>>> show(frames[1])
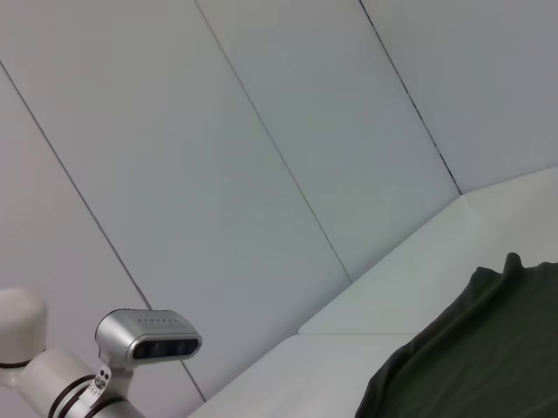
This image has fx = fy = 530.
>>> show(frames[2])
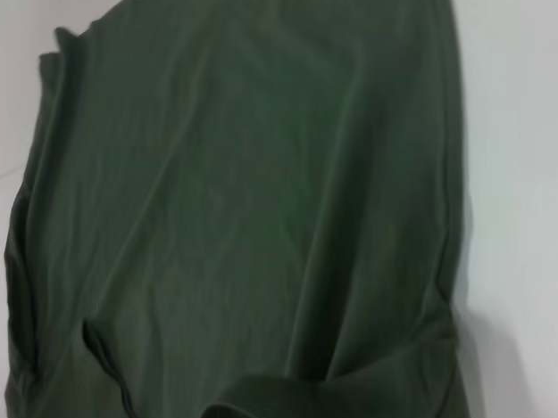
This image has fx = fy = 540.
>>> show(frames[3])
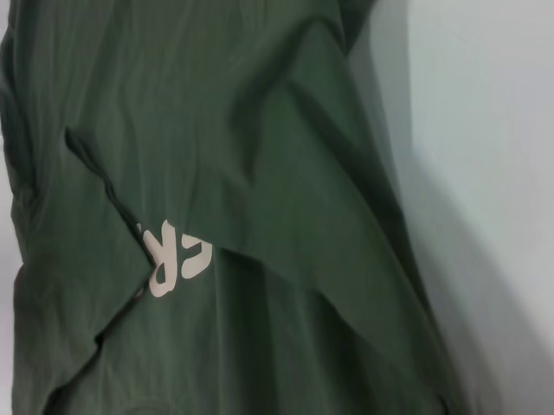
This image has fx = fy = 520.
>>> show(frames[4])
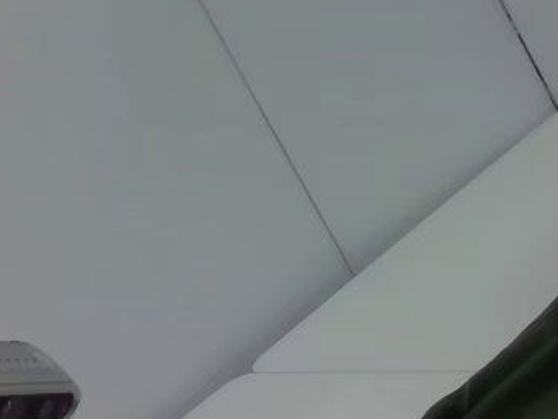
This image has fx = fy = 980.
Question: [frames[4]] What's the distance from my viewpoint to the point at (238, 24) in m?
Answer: About 1.082 metres

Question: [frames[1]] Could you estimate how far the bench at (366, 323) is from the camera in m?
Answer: About 0.838 metres

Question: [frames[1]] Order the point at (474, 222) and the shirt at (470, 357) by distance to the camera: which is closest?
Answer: The shirt at (470, 357)

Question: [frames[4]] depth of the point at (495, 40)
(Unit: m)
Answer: About 1.236 metres

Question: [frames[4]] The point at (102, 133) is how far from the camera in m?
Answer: About 0.991 metres

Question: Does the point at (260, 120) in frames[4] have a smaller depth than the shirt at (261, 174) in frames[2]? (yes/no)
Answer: No

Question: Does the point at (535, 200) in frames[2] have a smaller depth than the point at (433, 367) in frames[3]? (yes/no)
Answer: No

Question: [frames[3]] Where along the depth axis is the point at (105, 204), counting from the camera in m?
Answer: About 0.411 metres

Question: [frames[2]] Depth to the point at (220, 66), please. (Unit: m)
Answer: About 0.460 metres

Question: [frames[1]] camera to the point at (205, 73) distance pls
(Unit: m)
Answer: About 1.032 metres

